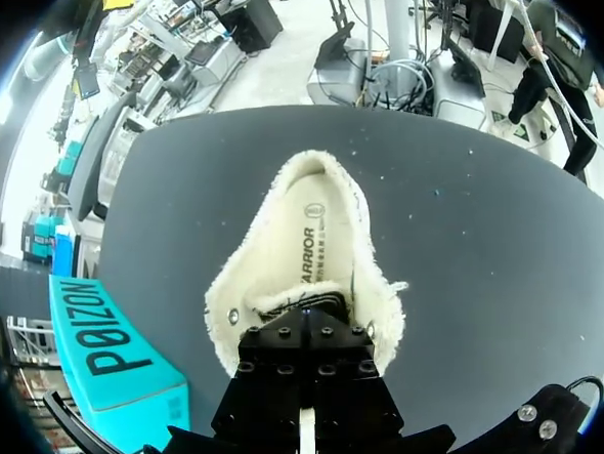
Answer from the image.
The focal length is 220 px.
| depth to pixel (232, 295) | 11.2 cm |
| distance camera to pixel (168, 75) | 139.5 cm |
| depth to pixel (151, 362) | 20.2 cm |
